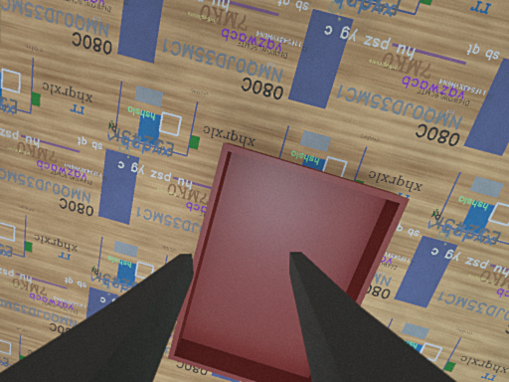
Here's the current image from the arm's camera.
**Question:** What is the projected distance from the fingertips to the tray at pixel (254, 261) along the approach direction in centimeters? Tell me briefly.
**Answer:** Approximately 13.1 cm.

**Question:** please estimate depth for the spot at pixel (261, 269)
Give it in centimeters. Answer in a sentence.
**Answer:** It's 28.4 cm away.

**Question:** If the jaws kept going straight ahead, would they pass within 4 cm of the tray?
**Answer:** No.

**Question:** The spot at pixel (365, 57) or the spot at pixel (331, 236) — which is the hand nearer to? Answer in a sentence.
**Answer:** The answer is the spot at pixel (331, 236).

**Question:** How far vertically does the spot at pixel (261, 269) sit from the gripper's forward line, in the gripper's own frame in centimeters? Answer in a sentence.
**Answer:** That's 8.1 cm down, gripper frame.

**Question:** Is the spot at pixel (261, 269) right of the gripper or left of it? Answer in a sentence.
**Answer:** It's right for the spot at pixel (261, 269).

